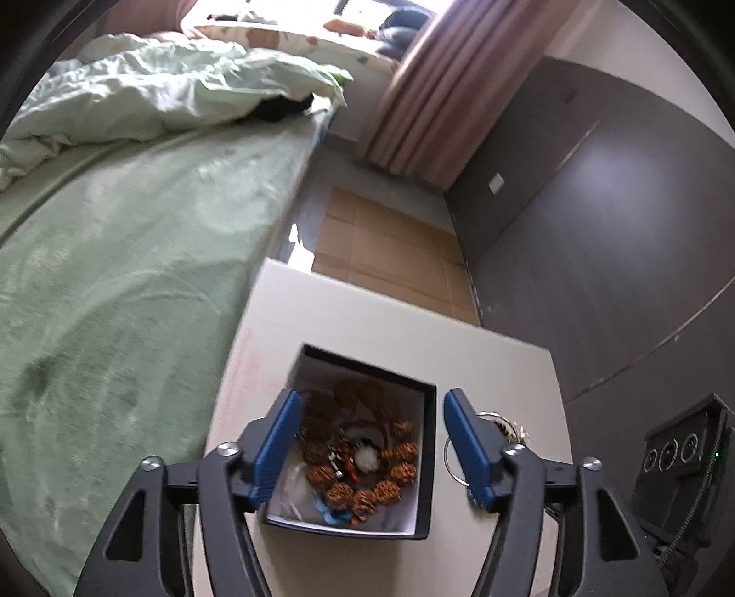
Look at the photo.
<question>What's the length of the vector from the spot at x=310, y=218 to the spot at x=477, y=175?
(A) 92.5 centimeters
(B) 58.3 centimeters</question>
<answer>(A) 92.5 centimeters</answer>
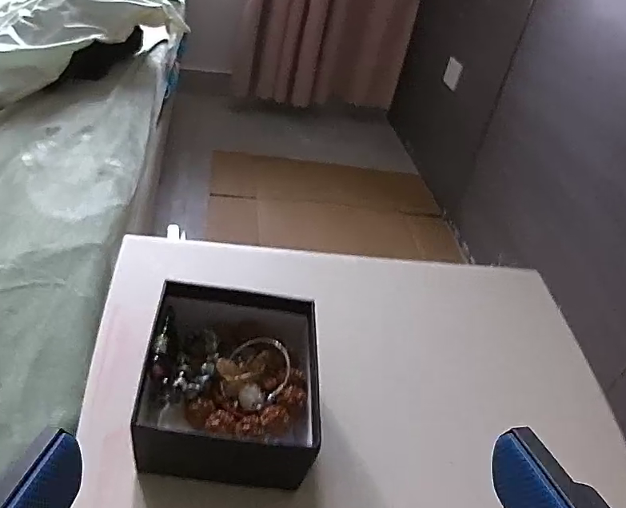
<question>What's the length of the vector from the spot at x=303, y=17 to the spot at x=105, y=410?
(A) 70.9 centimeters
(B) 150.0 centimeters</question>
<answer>(B) 150.0 centimeters</answer>
